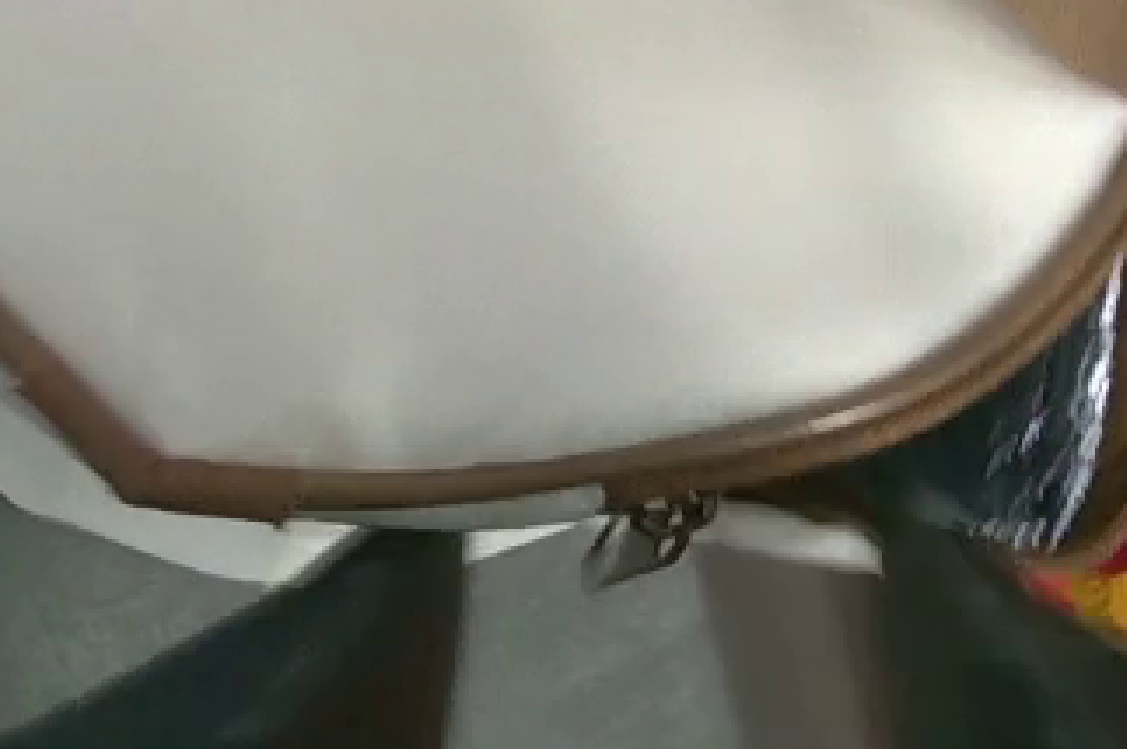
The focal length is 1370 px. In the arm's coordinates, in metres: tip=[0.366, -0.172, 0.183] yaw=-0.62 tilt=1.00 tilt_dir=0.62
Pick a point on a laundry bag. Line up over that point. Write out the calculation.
Laundry bag: at (421, 12)
Spot straight below the gripper: (663, 514)
Offset right in the picture ≈ -0.032 m
Offset up in the picture ≈ 0.047 m
Picture right, in the arm's axes = (cos(yaw), sin(yaw)) = (cos(-0.62), sin(-0.62)) = (0.814, -0.581)
Picture up, in the arm's axes = (-sin(yaw), cos(yaw)) = (0.581, 0.814)
Move = offset right · picture right + offset up · picture up = -0.032 · (0.814, -0.581) + 0.047 · (0.581, 0.814) = (0.001, 0.057) m
New position = tip + move = (0.366, -0.172) + (0.001, 0.057) = (0.367, -0.115) m
Distance to move = √(0.001² + 0.057²) = 0.057 m
Lined up before the move (within 0.02 m)? 0.057 ≥ 0.02, so no
